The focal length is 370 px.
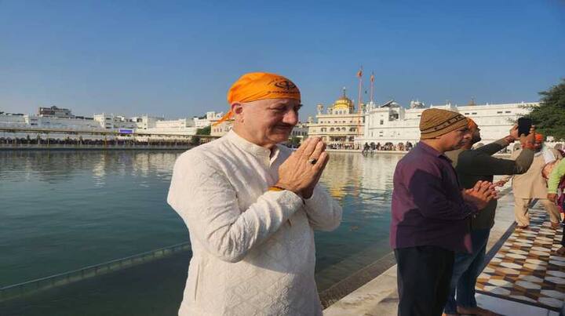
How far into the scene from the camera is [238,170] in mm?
1158

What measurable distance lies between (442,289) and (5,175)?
1704 centimetres

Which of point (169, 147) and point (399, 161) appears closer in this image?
point (399, 161)

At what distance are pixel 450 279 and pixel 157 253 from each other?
3682 mm

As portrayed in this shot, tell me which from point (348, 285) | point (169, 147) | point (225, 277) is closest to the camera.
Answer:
point (225, 277)

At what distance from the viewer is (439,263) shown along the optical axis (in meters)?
2.01

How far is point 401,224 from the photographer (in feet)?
6.94

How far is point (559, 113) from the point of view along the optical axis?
2380 cm

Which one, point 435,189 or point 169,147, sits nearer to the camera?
point 435,189

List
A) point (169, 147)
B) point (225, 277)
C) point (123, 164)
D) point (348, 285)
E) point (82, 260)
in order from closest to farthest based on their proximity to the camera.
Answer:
point (225, 277)
point (348, 285)
point (82, 260)
point (123, 164)
point (169, 147)

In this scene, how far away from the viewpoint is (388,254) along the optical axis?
4.79 meters

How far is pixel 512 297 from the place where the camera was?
3201 mm

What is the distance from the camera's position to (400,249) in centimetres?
209

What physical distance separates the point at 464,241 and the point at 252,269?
1.49 m

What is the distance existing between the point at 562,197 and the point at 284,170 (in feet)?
16.4

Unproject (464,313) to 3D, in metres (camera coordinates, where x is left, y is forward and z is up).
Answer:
(-1.41, 2.81, -1.20)

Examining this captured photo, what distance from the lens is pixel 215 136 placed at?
6272 centimetres

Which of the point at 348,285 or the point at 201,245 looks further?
the point at 348,285

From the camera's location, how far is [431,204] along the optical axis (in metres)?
1.92

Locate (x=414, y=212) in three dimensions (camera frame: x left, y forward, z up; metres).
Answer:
(-0.75, 2.06, -0.31)

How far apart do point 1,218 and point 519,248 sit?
8615mm

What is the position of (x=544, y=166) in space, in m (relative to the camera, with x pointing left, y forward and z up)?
(-3.85, 5.37, -0.13)

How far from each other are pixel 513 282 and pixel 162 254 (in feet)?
13.0
